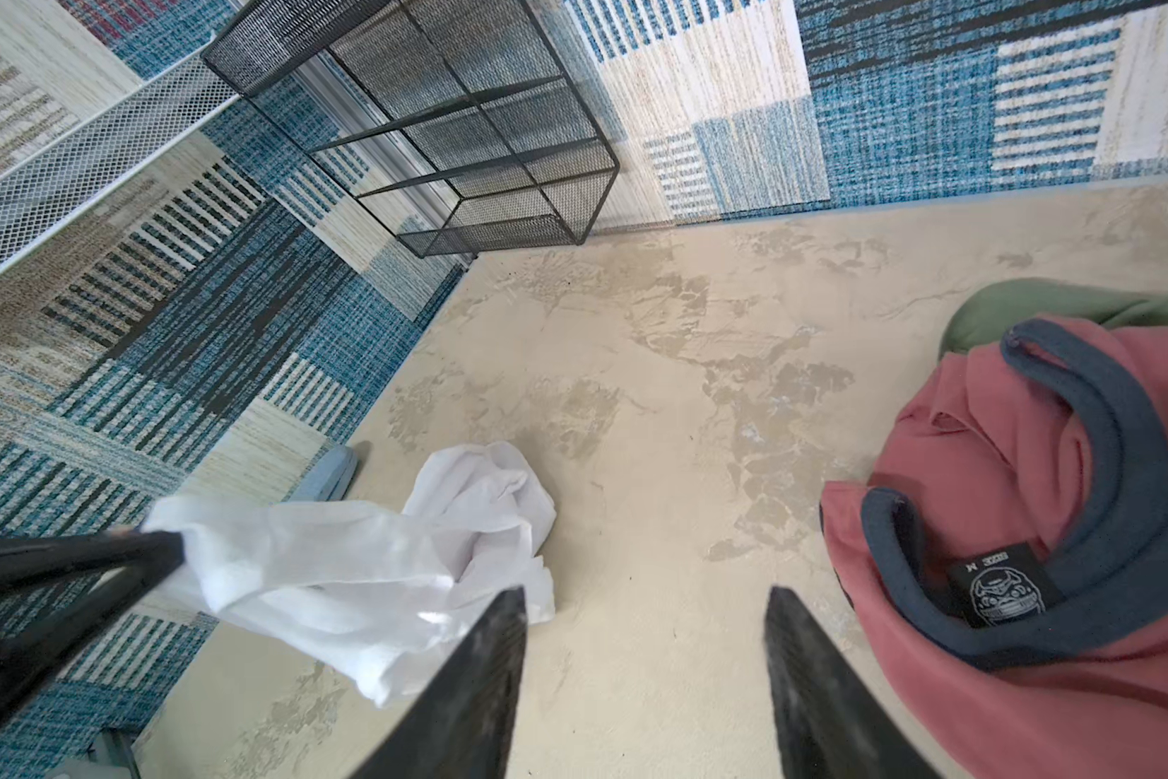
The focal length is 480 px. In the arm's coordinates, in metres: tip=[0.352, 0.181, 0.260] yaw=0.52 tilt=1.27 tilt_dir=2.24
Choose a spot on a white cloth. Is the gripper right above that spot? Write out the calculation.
White cloth: pixel (353, 580)
Where the gripper would land: (844, 756)
Gap right in the image: about -0.191 m
Gap up in the image: about 0.060 m
Image right, in the arm's axes = (cos(yaw), sin(yaw)) = (cos(0.52), sin(0.52)) = (0.868, 0.497)
Image up, in the arm's axes = (-sin(yaw), cos(yaw)) = (-0.497, 0.868)
Move = gap right * image right + gap up * image up = -0.191 * (0.868, 0.497) + 0.060 * (-0.497, 0.868) = (-0.196, -0.043) m
Goal = tip + move = (0.352, 0.181) + (-0.196, -0.043) = (0.156, 0.138) m
Length of the move = sqrt((-0.196)^2 + (-0.043)^2) = 0.201 m
Lined up (within 0.02 m)? 0.201 >= 0.02, so no
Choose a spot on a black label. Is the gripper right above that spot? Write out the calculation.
Black label: pixel (1003, 589)
Where the gripper would land: (844, 756)
Gap right in the image: about 0.092 m
Gap up in the image: about 0.043 m
Image right, in the arm's axes = (cos(yaw), sin(yaw)) = (cos(0.52), sin(0.52)) = (0.868, 0.497)
Image up, in the arm's axes = (-sin(yaw), cos(yaw)) = (-0.497, 0.868)
Move = gap right * image right + gap up * image up = 0.092 * (0.868, 0.497) + 0.043 * (-0.497, 0.868) = (0.058, 0.083) m
Goal = tip + move = (0.352, 0.181) + (0.058, 0.083) = (0.410, 0.264) m
Length of the move = sqrt(0.058^2 + 0.083^2) = 0.101 m
Lined up (within 0.02 m)? 0.101 >= 0.02, so no
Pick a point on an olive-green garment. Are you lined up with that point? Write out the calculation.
Olive-green garment: pixel (1013, 300)
Where the gripper would land: (844, 756)
Gap right in the image: about 0.185 m
Gap up in the image: about 0.222 m
Image right, in the arm's axes = (cos(yaw), sin(yaw)) = (cos(0.52), sin(0.52)) = (0.868, 0.497)
Image up, in the arm's axes = (-sin(yaw), cos(yaw)) = (-0.497, 0.868)
Move = gap right * image right + gap up * image up = 0.185 * (0.868, 0.497) + 0.222 * (-0.497, 0.868) = (0.050, 0.285) m
Goal = tip + move = (0.352, 0.181) + (0.050, 0.285) = (0.402, 0.466) m
Length of the move = sqrt(0.050^2 + 0.285^2) = 0.289 m
Lined up (within 0.02 m)? 0.289 >= 0.02, so no
